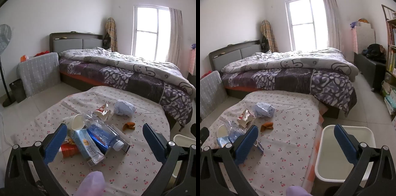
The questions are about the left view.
Measured from the camera, the farther of the paper cup located at <77, 122> and the crumpled pale blue wad located at <124, 108> is the crumpled pale blue wad.
The vector from the crushed blue-label plastic bottle located at <103, 135> to the torn red-and-white wrapper located at <103, 110> has a length of 134 millimetres.
The distance from the camera to the cherry-print cloth located at <120, 173> is 206 millimetres.
From where the picture was taken, the light blue carton located at <85, 145> is about 244 millimetres away.
